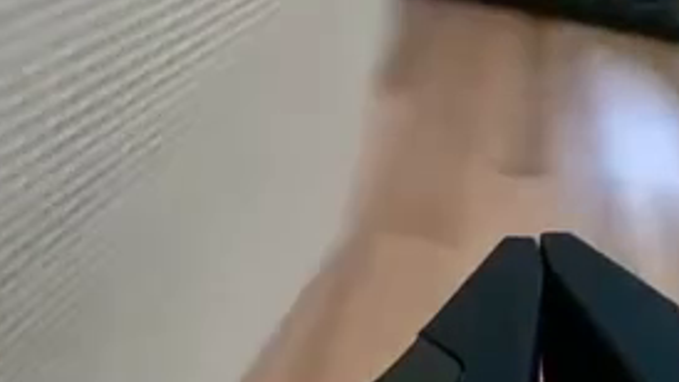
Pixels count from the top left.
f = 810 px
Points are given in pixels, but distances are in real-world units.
Distance (the spot at pixel column 157, row 142, the spot at pixel column 571, row 75):
47.8 cm.
the spot at pixel column 571, row 75 or the spot at pixel column 157, row 142 in front:
The spot at pixel column 157, row 142.
proximity winner the spot at pixel column 100, row 63 vs the spot at pixel column 672, row 140:
The spot at pixel column 100, row 63.
the spot at pixel column 397, row 85 z distance from camera:
54.6 cm.
sensor-to-spot at pixel column 481, row 167 distance:
46.2 cm.
